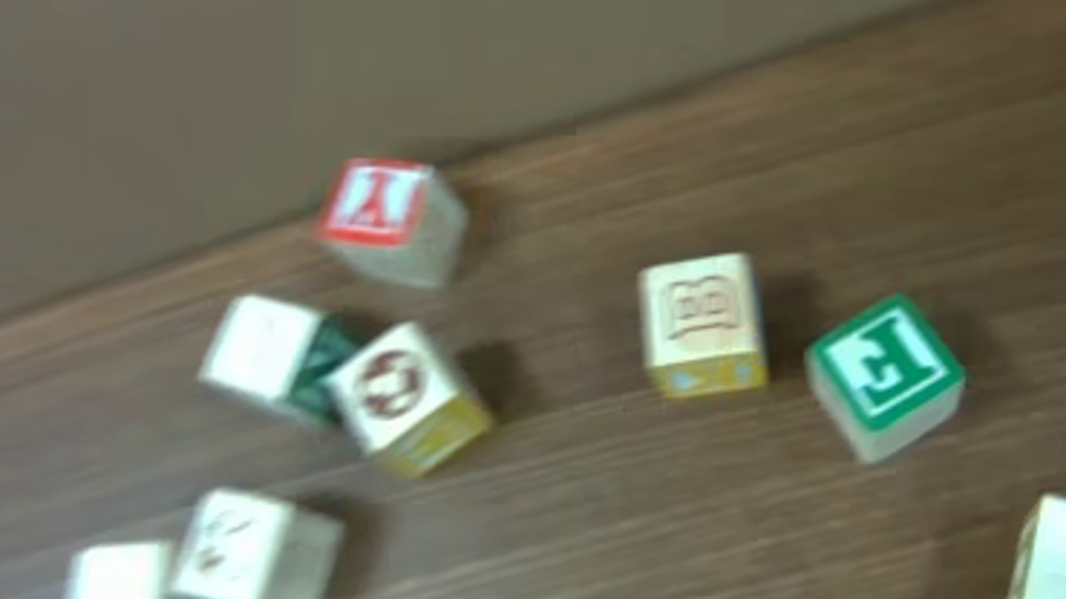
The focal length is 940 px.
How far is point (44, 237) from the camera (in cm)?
33.1
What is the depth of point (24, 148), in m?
0.29
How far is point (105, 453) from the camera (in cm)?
32.8
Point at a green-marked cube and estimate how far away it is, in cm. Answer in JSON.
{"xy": [885, 375], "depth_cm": 24.6}
